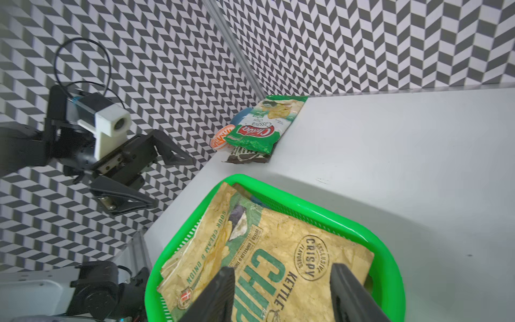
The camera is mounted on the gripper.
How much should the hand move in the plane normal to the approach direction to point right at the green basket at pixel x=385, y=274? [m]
0.113 m to the right, 0.079 m down
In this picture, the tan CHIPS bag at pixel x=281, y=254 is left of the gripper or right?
Right
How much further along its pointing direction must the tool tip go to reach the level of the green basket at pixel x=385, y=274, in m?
~0.053 m
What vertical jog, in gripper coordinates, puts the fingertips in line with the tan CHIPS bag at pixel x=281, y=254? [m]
0.108 m down
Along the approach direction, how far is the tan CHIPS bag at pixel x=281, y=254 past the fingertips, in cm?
~9.8 cm
